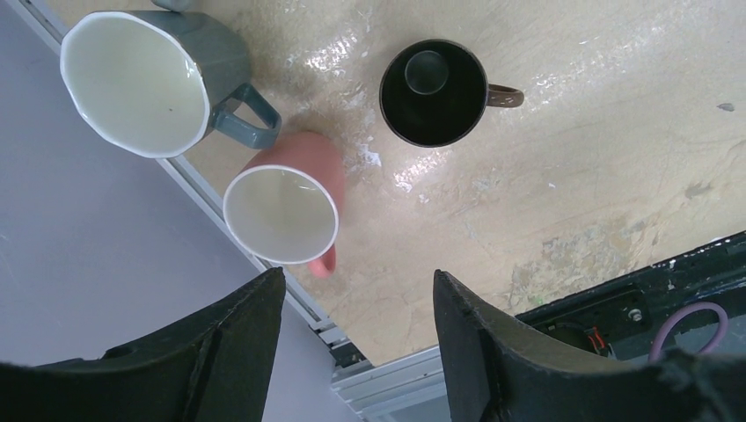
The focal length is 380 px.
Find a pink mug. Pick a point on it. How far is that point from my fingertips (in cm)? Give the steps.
Where the fingertips would meet: pixel (358, 276), depth ≈ 14.8 cm
Pink mug: pixel (283, 200), depth ≈ 34.0 cm
Forward = object depth − fingertip depth = 34.0 − 14.8 = 19.2 cm
Right of the fingertips ≈ -7.8 cm
Down from the fingertips ≈ -3.7 cm
Total distance = √(forward² + right² + down²) = √(19.2² + (-7.8)² + (-3.7)²) = 21.1 cm
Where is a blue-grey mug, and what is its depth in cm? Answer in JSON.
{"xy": [157, 65], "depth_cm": 24.9}
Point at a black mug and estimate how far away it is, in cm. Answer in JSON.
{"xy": [439, 92], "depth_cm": 30.5}
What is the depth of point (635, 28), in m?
0.286
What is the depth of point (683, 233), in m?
0.375
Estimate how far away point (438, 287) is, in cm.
13.3
